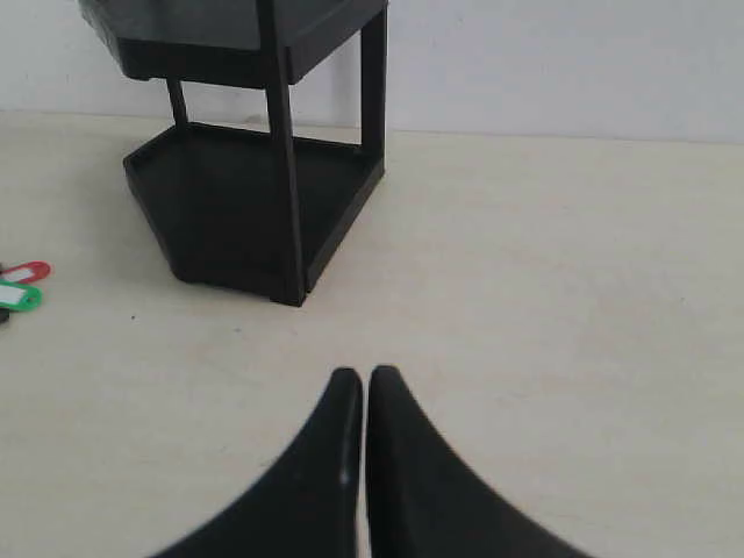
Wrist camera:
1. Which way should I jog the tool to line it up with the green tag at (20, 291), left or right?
left
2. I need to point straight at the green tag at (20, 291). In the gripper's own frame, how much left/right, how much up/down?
9.7 inches to the left, 3.8 inches down
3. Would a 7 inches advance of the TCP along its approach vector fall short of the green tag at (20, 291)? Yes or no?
yes
